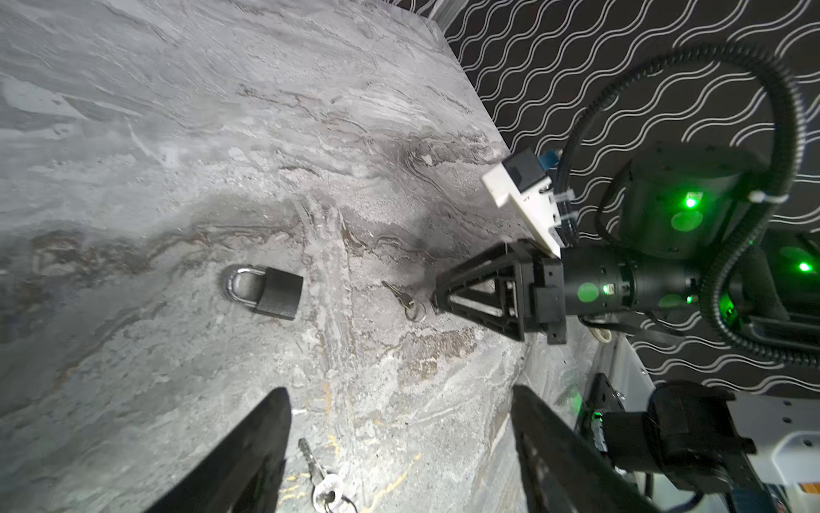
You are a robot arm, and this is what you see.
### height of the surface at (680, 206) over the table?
21.2 cm

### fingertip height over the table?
14.1 cm

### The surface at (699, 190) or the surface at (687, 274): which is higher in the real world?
the surface at (699, 190)

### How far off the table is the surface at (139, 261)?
0.0 cm

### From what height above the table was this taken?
22.8 cm

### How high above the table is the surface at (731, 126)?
28.4 cm

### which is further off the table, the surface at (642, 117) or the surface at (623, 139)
the surface at (642, 117)

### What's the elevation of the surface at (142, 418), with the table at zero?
0.0 cm

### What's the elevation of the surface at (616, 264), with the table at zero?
16.0 cm

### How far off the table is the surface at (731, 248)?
22.1 cm

